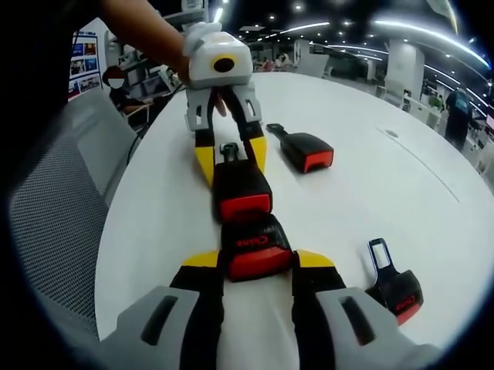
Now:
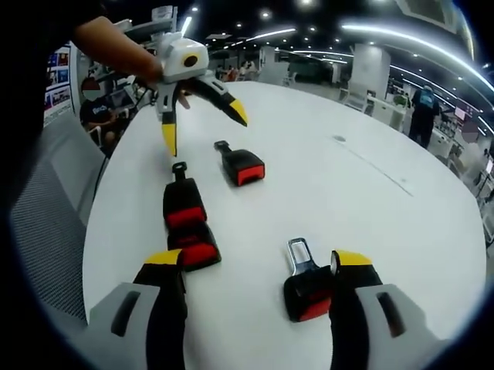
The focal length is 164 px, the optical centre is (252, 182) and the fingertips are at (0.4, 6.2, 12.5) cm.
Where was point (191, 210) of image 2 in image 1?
[256, 196]
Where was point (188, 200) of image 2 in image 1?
[251, 185]
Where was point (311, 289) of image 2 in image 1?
[398, 298]
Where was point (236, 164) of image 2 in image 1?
[302, 148]
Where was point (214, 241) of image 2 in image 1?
[287, 240]
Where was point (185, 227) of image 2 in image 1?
[247, 219]
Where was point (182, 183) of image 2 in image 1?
[238, 164]
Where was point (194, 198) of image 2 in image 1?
[260, 182]
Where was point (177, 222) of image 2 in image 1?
[234, 210]
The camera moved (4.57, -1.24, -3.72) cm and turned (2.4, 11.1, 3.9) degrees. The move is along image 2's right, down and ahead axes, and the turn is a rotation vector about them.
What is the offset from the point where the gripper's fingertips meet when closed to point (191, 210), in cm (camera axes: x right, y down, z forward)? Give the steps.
In image 1: (256, 196)
Lens distortion: too large to triangulate
Depth by eye ≈ 17.5 cm
Right of the camera ≈ -6.9 cm
Down from the camera ≈ 3.1 cm
Offset = (right, down, depth) − fingertips = (-6.9, 3.1, 17.5) − (0.4, 6.2, 12.5) = (-7.3, -3.1, 5.0) cm
Is that point where the fingertips would close? no
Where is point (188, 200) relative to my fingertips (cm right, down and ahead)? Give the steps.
In image 1: (251, 185)
Lens distortion: too large to triangulate
Depth by eye ≈ 18.5 cm
Right of the camera ≈ -7.6 cm
Down from the camera ≈ 2.2 cm
Offset = (right, down, depth) − fingertips = (-7.6, 2.2, 18.5) − (0.4, 6.2, 12.5) = (-8.0, -4.0, 6.0) cm
Is that point where the fingertips would close? no
